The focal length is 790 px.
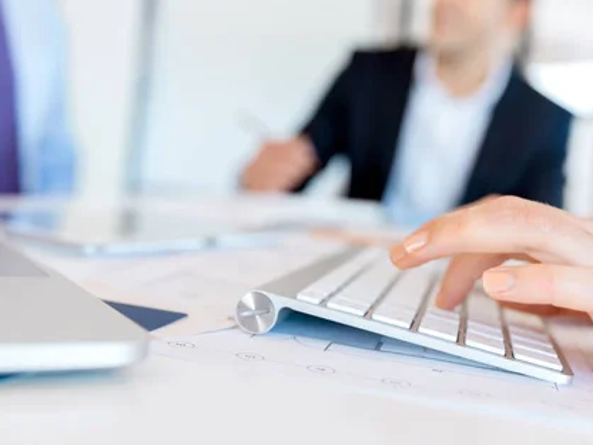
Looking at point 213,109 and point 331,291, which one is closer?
point 331,291

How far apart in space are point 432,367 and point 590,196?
360cm

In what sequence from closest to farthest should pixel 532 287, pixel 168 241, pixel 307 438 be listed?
pixel 307 438
pixel 532 287
pixel 168 241

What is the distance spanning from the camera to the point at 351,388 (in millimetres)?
361

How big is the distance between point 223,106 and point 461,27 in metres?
3.08

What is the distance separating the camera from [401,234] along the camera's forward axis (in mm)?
1155

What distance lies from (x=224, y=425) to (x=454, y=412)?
11cm

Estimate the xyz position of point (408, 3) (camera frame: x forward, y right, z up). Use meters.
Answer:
(4.83, 0.69, 1.35)

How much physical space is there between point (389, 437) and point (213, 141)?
485 cm

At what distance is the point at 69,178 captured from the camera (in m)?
1.77

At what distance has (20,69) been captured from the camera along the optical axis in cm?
169

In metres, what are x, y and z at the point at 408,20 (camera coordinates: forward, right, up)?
(4.86, 0.69, 1.25)

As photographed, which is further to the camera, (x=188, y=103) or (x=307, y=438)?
(x=188, y=103)

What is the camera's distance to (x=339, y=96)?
205 cm

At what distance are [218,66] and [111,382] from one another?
4879 millimetres

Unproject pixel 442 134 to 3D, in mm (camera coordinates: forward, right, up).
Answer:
(1950, 363, 218)

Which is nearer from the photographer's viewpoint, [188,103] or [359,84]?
[359,84]

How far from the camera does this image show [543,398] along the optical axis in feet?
1.24

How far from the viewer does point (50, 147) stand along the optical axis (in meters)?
1.78

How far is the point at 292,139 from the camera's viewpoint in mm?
1726

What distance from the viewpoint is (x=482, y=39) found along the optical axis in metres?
2.19

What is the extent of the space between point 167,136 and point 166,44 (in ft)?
1.91

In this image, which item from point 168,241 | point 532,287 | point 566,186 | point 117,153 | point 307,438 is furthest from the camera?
point 117,153
